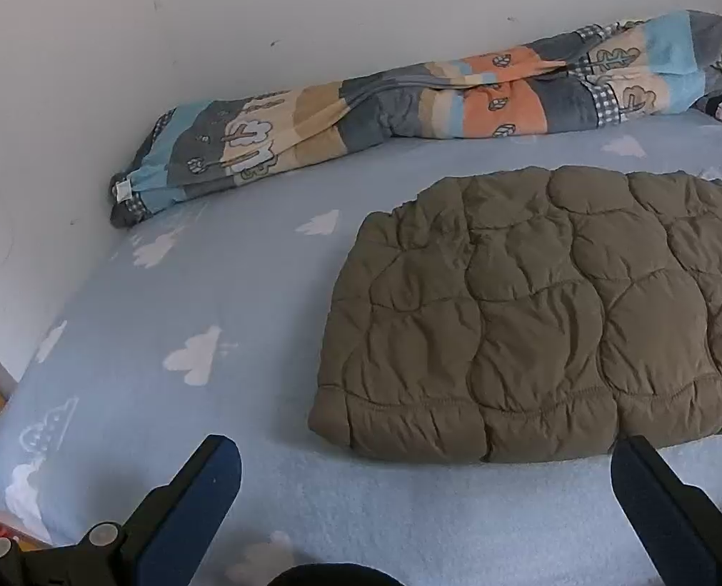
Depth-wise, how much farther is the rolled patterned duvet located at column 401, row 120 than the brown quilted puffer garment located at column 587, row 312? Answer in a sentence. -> The front-to-back separation from the brown quilted puffer garment located at column 587, row 312 back to the rolled patterned duvet located at column 401, row 120 is 0.604 m.
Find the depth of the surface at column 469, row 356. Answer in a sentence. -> The distance from the camera to the surface at column 469, row 356 is 0.317 m.
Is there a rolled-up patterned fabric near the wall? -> Yes, there is.
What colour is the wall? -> White or pale grey
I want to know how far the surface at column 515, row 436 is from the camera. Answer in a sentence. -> Seen from the camera, the surface at column 515, row 436 lies at a depth of 0.281 m.
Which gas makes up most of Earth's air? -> Nitrogen
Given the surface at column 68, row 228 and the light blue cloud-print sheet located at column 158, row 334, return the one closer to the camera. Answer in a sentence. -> Comparing the surface at column 68, row 228 with the light blue cloud-print sheet located at column 158, row 334, the nearer to the camera is the light blue cloud-print sheet located at column 158, row 334.
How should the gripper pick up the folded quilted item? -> Pinch several layers of a folded edge firmly and lift slowly so it doesn't unfold.
